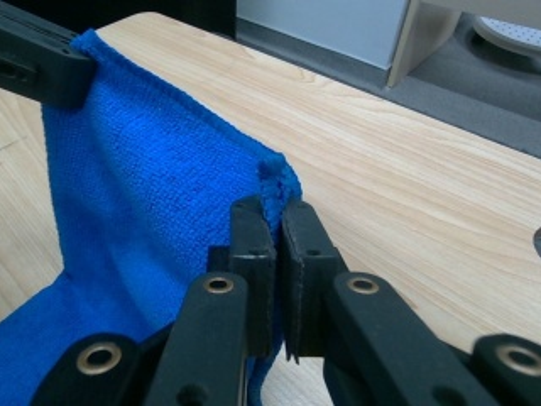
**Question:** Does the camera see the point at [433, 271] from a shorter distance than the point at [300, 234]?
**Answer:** no

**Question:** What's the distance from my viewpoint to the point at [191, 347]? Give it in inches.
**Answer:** roughly 2.1 inches

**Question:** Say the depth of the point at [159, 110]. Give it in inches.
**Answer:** roughly 5.4 inches

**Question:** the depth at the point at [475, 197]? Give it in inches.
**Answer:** roughly 11.3 inches

